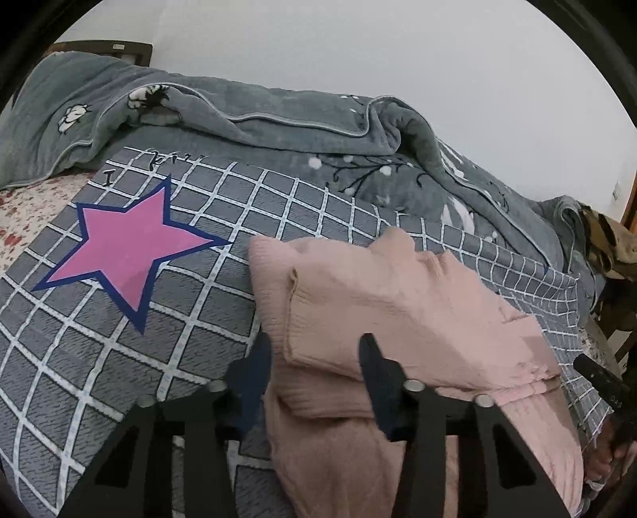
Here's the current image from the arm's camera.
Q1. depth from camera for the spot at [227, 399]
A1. 7.2 cm

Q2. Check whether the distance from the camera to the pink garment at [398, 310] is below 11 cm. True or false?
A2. False

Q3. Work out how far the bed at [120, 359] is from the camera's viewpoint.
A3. 10.0 cm

